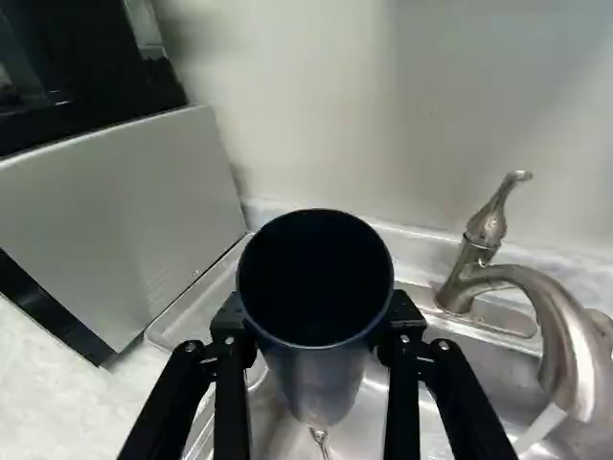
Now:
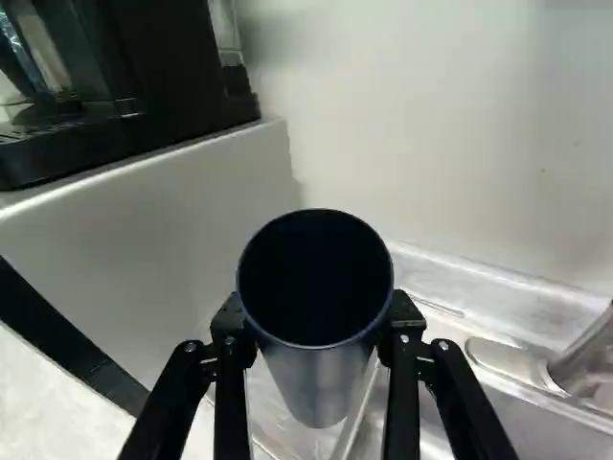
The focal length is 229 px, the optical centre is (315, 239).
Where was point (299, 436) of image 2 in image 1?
hidden
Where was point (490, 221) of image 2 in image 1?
[389, 184]
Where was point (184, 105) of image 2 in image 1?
[109, 94]
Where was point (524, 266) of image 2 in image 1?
[419, 220]
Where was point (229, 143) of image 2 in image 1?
[154, 125]
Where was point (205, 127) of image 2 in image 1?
[131, 112]
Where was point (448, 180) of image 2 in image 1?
[353, 152]
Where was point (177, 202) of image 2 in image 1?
[108, 174]
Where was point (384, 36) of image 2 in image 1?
[284, 33]
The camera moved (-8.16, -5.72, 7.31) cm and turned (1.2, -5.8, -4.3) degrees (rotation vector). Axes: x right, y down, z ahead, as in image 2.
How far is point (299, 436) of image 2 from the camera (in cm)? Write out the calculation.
Match in image 1: hidden, so can't triangulate
Depth ≈ 30.3 cm
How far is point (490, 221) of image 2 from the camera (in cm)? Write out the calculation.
Match in image 1: (389, 184)
Lens distortion: small
With the camera's turn undone = (389, 184) rotated by (-1.2, 5.8, 4.3) degrees = (419, 194)
Shift in x = 419 − 490 = -71 px
Pixels from centre = 419 − 315 = 104 px
Depth = (focal length × move right − pixels from centre × move ahead) ÷ shift = (229 × (-8.16) − 104 × 7.31) ÷ (-71) = (-1868.64 − 760.24) ÷ (-71) = -2628.88 ÷ (-71) = 37.0 cm
